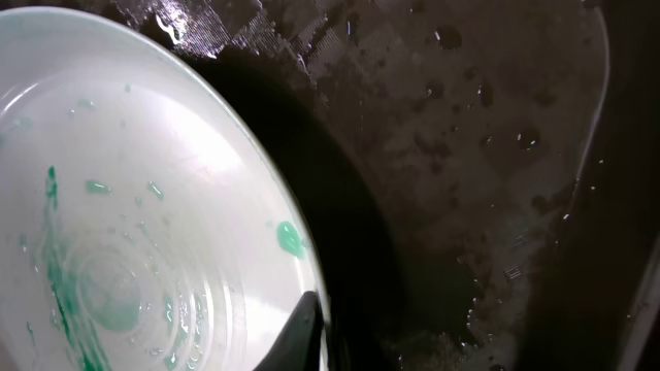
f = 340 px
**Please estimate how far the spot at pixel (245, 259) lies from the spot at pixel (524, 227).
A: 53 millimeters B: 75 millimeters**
B: 75 millimeters

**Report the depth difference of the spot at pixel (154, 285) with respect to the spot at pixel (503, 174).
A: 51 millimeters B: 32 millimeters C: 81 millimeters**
B: 32 millimeters

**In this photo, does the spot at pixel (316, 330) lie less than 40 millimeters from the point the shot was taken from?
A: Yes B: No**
B: No

